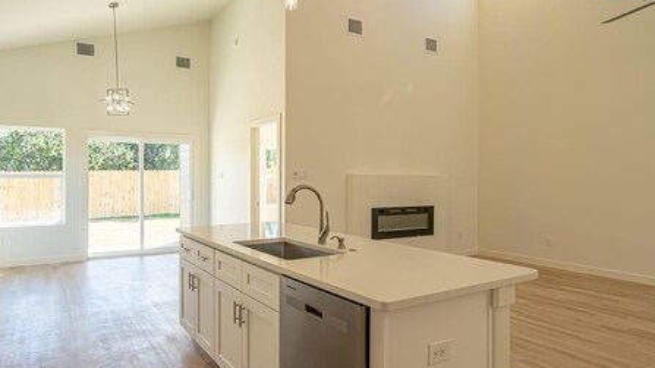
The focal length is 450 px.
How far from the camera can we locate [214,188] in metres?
7.35

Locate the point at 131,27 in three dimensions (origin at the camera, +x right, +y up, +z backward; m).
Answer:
(-2.88, 2.30, -6.49)

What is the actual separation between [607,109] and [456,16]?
2.57 metres

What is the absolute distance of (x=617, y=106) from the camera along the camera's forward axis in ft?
18.1

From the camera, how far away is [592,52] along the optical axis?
572 cm

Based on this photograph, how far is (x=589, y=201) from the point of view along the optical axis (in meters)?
5.80

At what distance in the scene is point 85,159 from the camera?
652 centimetres

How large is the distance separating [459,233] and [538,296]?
2.43m

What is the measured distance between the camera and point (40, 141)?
20.6 feet

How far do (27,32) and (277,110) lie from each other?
3.26 m

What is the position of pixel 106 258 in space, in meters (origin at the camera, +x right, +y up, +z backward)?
(-3.35, -1.13, -6.72)

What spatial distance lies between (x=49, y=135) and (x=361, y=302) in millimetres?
6459

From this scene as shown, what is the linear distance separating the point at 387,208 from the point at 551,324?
103 inches

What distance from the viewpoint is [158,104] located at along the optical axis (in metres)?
7.09

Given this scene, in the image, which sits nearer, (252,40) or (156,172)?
(252,40)

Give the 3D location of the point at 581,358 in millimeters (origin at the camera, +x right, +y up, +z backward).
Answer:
(1713, -1180, -3097)

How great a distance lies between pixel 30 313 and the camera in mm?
4106

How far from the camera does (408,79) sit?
6409 mm

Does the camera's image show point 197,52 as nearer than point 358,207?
No

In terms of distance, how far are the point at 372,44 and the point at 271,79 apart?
1.50 metres
